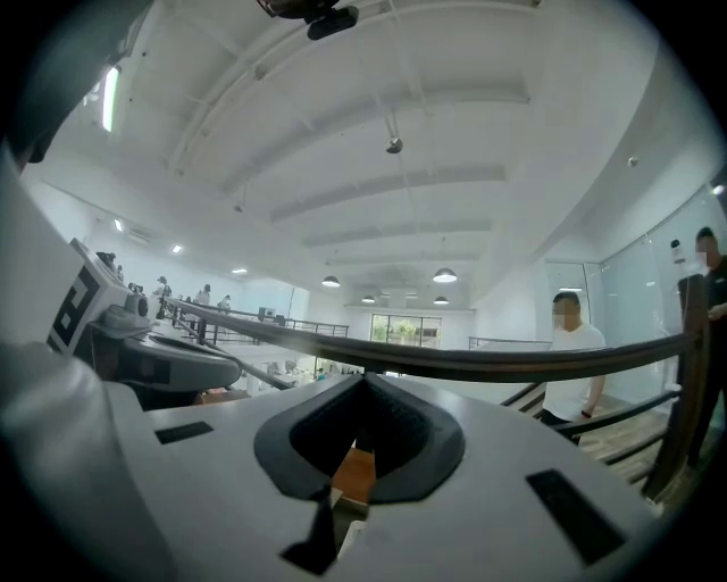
Looking at point <272, 225> and point <440, 199>, the one further back is point <272, 225>.
Relative to the camera, point <429, 142> sits at a depth of 2.1 m.
The estimated depth of point <329, 231> from the camera is 5.0 m.
In this image, the depth of point <372, 135> is roughly 2.1 m.
Taking depth into account, point <272, 225> and point <426, 139> are 4.5 m apart.
